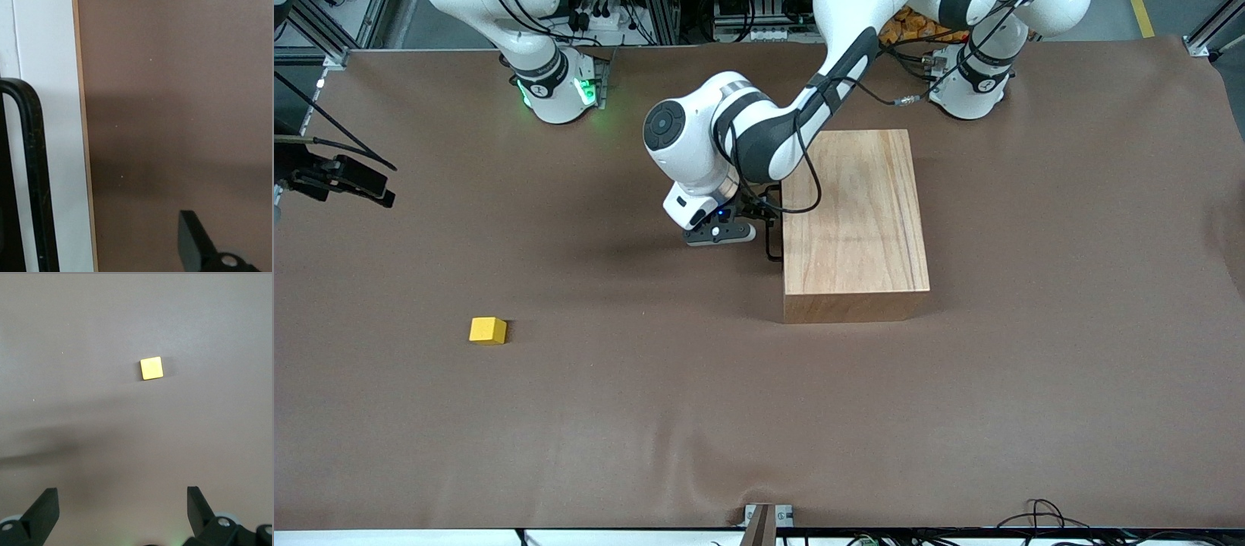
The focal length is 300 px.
Q: Give the distance from the end effector fingertips to the black loop handle at [36, 157]. Roughly is fine.
A: 2 in
